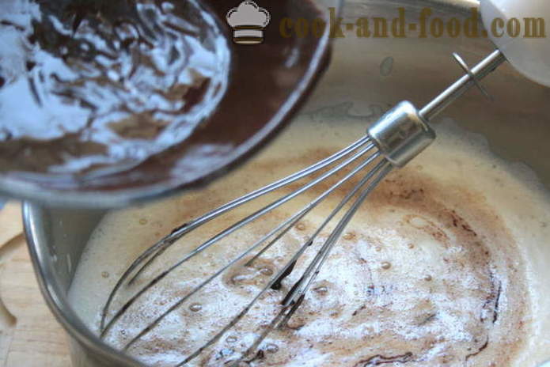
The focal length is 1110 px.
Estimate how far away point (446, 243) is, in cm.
38.2
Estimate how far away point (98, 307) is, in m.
0.35
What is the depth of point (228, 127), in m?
0.26
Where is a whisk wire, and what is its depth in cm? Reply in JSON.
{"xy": [214, 214], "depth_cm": 33.2}
